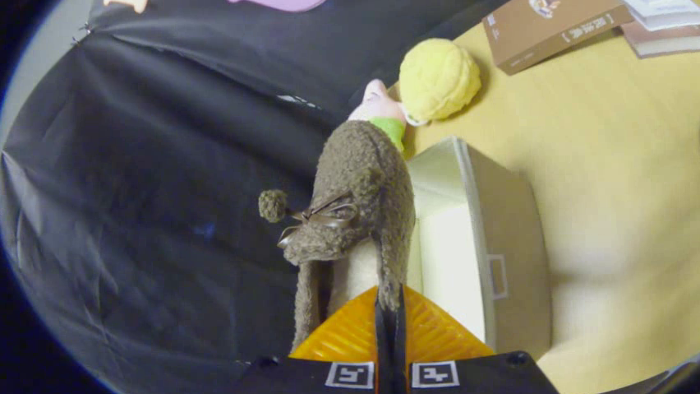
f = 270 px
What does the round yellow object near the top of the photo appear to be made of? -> It appears to be made of soft, fuzzy fabric.
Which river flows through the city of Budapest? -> The Danube
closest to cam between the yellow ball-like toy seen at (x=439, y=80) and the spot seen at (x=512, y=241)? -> the spot seen at (x=512, y=241)
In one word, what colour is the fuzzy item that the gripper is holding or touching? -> Brown
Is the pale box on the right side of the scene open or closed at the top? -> The box is open at the top.
